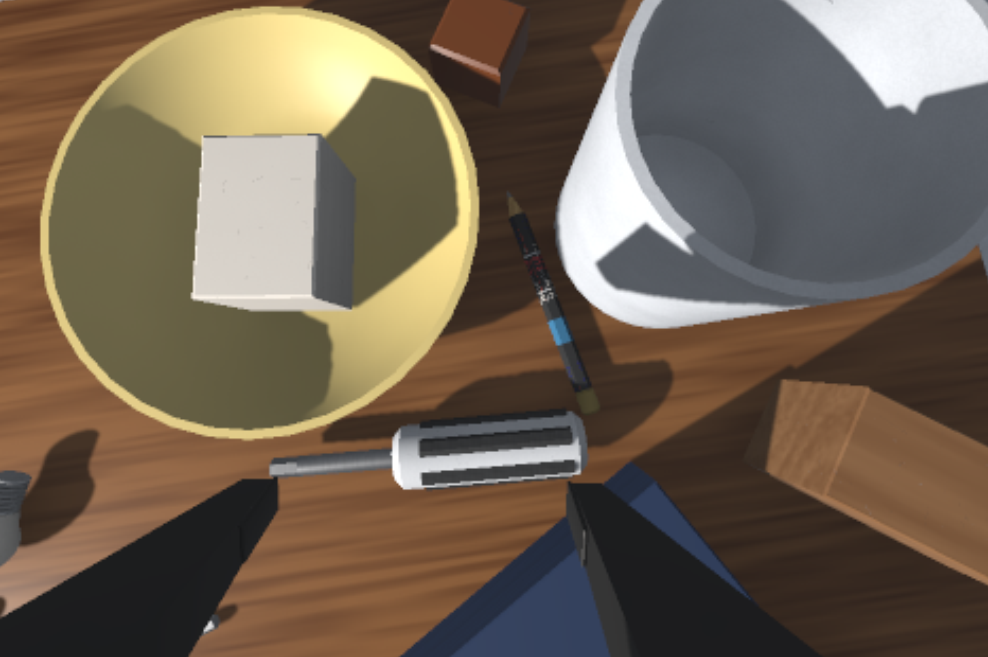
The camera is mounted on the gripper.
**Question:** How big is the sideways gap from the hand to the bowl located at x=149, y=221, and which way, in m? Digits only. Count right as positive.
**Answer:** -0.115

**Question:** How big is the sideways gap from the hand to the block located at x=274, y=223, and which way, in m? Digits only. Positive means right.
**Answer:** -0.050

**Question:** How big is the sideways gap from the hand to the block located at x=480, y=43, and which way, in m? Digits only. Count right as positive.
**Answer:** +0.013

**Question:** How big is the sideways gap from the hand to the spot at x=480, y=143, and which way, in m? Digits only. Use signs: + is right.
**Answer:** +0.014

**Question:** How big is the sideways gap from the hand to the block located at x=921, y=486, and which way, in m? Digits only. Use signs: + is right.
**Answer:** +0.134

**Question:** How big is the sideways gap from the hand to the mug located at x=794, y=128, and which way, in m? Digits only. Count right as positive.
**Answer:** +0.111

